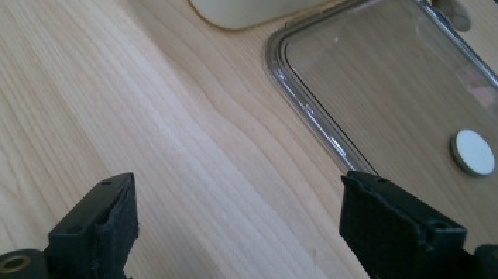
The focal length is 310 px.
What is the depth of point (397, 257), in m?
0.073
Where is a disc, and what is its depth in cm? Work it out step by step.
Pixel: (473, 150)
Edges: (453, 135), (490, 172)
Size in the image = √((490 - 453)² + (172 - 135)²) = 52 px
Real size ≈ 3.7 cm
Depth = focal length · real size / size in the image = 310 · 3.7 / 52 = 22.1 cm
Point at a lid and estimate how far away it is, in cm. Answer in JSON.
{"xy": [397, 85], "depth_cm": 23.3}
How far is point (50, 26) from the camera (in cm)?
16.6
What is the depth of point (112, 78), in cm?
16.6
